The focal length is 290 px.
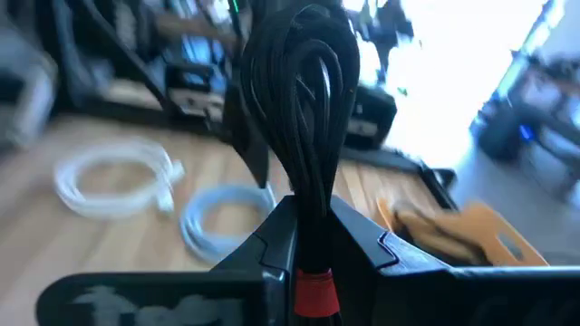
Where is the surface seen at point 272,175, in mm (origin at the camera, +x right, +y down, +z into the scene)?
(-25, 23, 532)

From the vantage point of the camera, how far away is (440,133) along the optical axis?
3.240 m

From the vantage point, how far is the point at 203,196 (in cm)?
42.8

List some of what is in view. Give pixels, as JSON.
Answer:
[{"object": "red tie", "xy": [315, 294]}]

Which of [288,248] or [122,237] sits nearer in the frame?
[288,248]

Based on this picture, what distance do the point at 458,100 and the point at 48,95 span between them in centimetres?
445.2

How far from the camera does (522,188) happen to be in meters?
2.560

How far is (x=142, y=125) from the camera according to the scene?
566 mm

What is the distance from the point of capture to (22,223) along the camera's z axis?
34.2cm

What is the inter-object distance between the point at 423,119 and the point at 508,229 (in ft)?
11.283

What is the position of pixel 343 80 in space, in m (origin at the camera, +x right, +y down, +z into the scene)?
(0.019, -0.028, 0.101)

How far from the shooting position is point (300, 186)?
0.097 m

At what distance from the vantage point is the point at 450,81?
392.3cm

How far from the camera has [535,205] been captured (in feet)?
7.754

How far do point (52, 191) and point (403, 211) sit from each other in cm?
49.2

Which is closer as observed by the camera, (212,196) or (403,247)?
(403,247)

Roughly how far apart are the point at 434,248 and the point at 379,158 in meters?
0.247

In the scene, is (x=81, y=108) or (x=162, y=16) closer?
(x=81, y=108)
